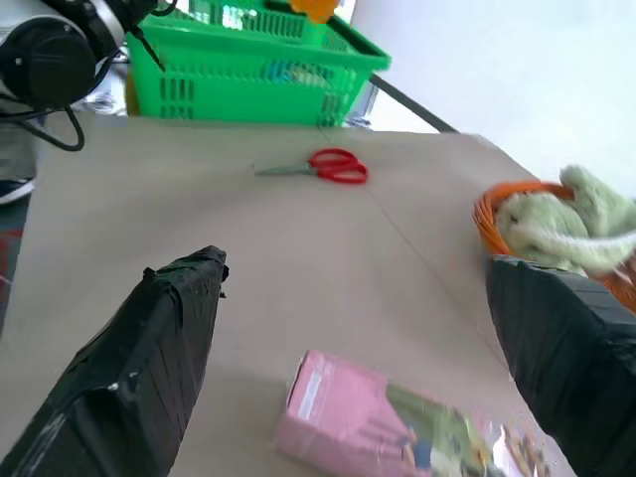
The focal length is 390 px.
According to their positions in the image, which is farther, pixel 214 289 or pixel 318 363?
pixel 318 363

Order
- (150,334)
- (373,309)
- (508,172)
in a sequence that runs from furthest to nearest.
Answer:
(508,172) > (373,309) > (150,334)

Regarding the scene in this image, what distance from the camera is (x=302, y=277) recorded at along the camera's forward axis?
0.382m

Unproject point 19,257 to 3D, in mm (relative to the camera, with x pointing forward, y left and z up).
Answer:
(327, 246, -16)

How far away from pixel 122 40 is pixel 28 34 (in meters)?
0.080

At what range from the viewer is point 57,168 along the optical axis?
1.400 ft

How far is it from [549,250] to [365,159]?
0.966 feet

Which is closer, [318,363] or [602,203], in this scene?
[318,363]

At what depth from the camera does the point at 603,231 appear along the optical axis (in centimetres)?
43.8

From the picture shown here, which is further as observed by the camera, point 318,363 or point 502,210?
point 502,210

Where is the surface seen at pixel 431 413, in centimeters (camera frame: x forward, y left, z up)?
(23.8, -7.3, -10.7)

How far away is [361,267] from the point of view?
0.414m

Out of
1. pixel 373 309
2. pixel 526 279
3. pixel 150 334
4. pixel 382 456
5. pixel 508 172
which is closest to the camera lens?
pixel 150 334

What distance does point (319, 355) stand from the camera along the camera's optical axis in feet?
0.818

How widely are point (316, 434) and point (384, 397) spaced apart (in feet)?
0.157

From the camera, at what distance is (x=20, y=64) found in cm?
25.6

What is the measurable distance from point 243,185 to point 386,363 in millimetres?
271

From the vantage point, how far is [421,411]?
23.8 centimetres

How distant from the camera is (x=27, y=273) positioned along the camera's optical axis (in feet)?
1.039

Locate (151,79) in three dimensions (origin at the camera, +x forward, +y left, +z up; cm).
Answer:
(53.2, 21.9, 21.7)

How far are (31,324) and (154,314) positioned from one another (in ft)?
0.945

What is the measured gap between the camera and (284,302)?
35.3 cm

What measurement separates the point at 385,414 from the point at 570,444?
175 millimetres
